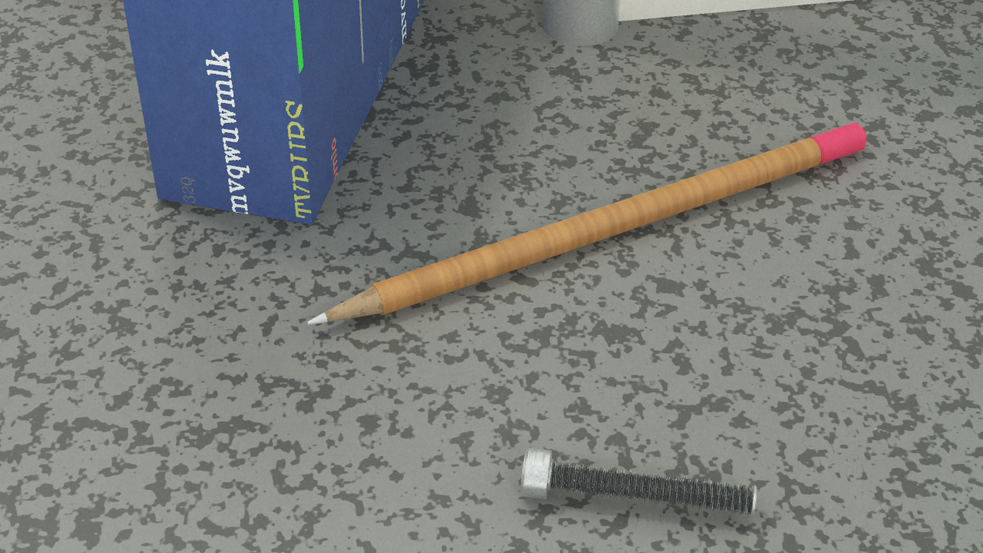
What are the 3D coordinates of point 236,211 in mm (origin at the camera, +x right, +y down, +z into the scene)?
(-59, -15, 347)

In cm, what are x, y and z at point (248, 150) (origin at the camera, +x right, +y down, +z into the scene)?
(-5.4, -2.8, 33.3)

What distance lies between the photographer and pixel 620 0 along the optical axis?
1.316 feet

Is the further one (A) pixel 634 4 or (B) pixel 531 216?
(A) pixel 634 4

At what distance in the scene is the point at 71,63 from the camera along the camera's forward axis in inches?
15.41

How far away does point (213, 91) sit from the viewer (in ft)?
1.063

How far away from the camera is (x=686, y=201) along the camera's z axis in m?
0.346

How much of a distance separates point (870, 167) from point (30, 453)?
0.674 feet

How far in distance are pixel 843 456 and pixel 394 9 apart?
166 mm

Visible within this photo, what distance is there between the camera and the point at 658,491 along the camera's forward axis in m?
0.281

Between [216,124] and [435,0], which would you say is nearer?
[216,124]

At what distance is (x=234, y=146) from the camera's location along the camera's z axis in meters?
0.333

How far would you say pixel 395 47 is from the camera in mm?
391

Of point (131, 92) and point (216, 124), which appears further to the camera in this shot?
point (131, 92)

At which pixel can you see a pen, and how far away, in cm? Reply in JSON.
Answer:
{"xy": [596, 225], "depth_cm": 33.7}

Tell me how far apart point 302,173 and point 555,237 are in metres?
0.058

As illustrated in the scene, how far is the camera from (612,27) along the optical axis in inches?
15.82

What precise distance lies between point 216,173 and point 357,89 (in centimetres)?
4.3
